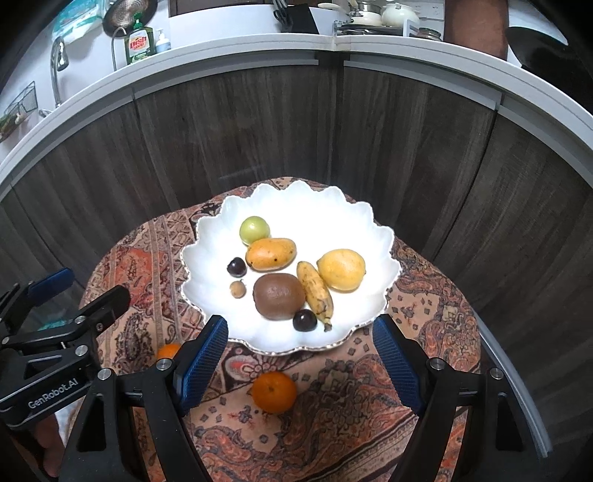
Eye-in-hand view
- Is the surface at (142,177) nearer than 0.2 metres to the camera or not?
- no
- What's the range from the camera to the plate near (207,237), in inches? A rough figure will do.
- 13 inches
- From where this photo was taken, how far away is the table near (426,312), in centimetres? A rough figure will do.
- 28 centimetres
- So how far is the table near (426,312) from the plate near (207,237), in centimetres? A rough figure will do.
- 34 centimetres
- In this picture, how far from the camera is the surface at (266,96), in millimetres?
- 401 millimetres
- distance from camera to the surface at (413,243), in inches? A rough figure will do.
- 17 inches
